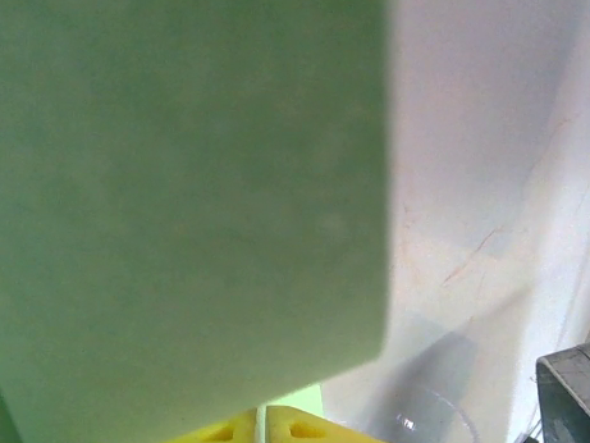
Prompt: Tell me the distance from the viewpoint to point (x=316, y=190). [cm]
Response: About 8.4 centimetres from the camera.

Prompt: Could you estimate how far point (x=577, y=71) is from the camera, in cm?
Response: 18.9 centimetres, roughly.

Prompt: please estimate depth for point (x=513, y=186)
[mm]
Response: Approximately 174 millimetres.

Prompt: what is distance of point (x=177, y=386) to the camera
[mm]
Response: About 72 millimetres from the camera.

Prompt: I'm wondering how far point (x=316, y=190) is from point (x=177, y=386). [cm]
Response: I'd say 3.8 centimetres.

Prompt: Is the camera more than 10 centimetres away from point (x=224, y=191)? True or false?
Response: False

